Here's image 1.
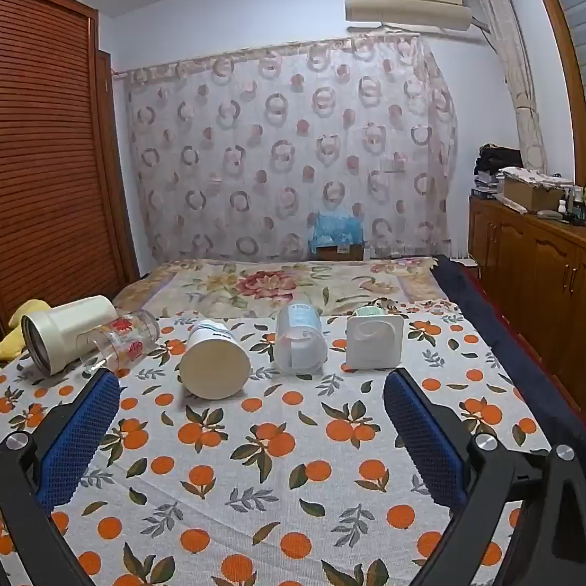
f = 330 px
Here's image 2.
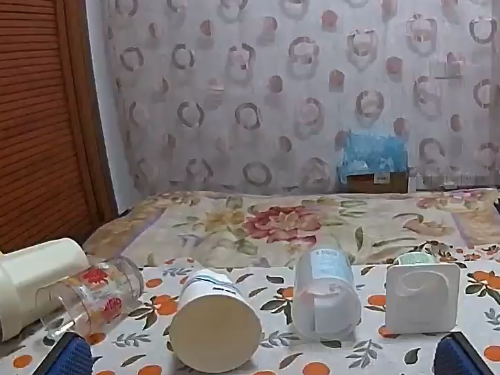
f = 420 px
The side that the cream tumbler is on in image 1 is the left.
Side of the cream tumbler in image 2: left.
